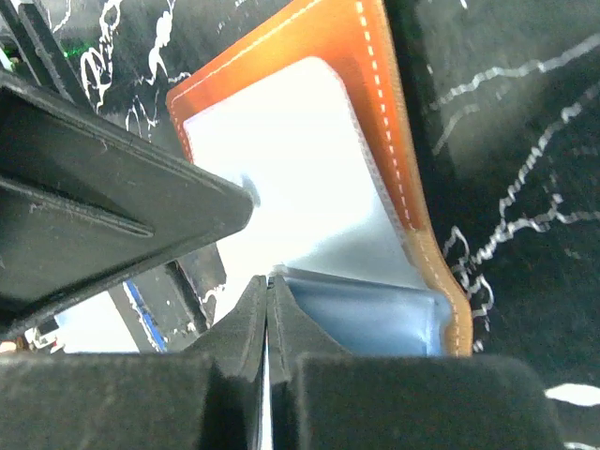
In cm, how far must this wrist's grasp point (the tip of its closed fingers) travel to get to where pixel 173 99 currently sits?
8.2

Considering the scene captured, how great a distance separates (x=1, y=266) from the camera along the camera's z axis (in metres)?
0.10

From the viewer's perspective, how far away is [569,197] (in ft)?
0.27

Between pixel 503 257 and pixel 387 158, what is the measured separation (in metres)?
0.04

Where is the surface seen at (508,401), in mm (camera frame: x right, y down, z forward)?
(16, 14, 32)

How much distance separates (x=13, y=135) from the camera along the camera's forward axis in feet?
0.31

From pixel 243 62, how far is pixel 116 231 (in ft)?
0.21

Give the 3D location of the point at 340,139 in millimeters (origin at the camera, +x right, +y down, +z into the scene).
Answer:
(10, -23, 108)

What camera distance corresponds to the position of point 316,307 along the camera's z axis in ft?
0.40

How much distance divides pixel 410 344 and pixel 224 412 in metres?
0.07

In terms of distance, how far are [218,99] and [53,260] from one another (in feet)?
0.24

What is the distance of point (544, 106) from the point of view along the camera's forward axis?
0.08m

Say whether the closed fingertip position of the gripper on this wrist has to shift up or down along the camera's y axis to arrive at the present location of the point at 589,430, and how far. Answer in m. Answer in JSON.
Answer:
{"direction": "down", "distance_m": 0.026}

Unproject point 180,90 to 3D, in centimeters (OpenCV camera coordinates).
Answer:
(-4.7, -5.3, 15.6)

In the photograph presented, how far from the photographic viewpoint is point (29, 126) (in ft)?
0.31

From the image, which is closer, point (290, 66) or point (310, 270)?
point (290, 66)

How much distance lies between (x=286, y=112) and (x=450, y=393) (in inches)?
3.84

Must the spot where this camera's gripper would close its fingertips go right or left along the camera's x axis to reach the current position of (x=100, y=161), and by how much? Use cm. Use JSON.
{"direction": "left", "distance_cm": 4.2}

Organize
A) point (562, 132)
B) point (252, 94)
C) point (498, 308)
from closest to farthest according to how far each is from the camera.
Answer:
point (562, 132) < point (498, 308) < point (252, 94)

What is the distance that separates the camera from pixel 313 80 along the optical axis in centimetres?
10.7

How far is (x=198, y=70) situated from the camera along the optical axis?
0.474 ft

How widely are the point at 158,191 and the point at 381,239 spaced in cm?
6.5

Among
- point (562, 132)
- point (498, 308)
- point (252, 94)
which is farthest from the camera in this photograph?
point (252, 94)

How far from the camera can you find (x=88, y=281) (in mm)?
113

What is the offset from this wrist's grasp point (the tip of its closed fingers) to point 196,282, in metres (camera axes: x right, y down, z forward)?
(-0.042, 0.010, 0.060)

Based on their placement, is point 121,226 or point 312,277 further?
point 312,277
